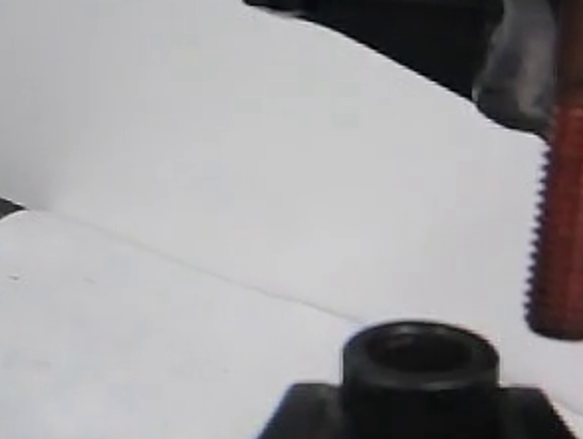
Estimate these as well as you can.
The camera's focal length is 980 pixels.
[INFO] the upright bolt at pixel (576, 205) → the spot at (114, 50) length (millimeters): 692
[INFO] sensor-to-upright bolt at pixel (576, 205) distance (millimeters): 107
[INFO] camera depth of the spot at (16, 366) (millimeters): 623
